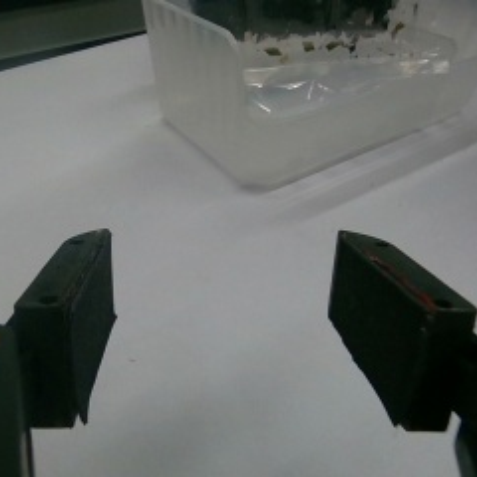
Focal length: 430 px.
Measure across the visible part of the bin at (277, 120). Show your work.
Physical span ≈ 22.9 cm
Edges: (159, 94), (472, 94)
Span in the image = 472 - 159 = 313 px
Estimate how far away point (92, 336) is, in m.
0.08
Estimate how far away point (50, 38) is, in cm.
158.0
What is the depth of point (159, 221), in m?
0.25
